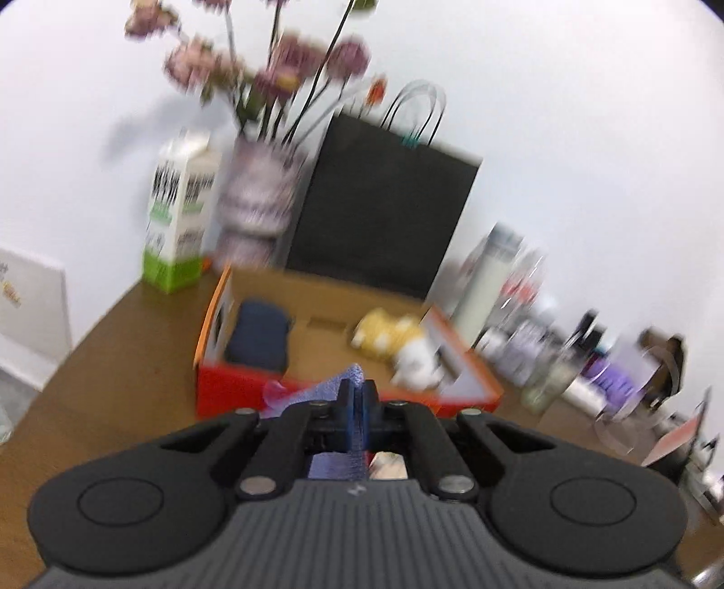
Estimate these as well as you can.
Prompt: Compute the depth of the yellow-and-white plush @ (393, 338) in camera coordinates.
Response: I'd estimate 18.6 inches.

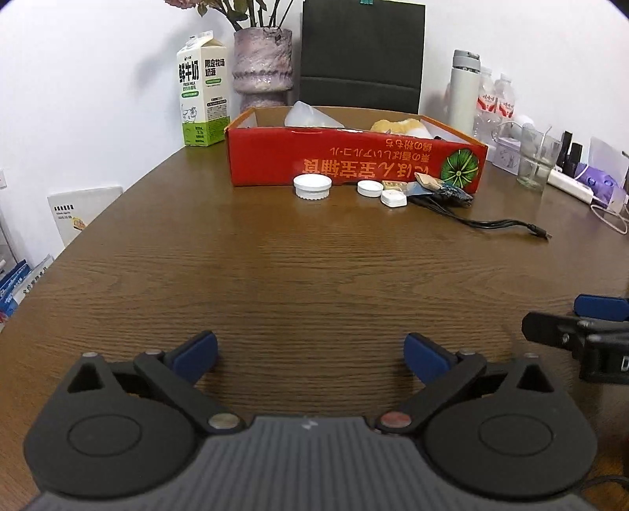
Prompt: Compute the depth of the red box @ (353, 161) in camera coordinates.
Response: I'd estimate 12.6 inches.

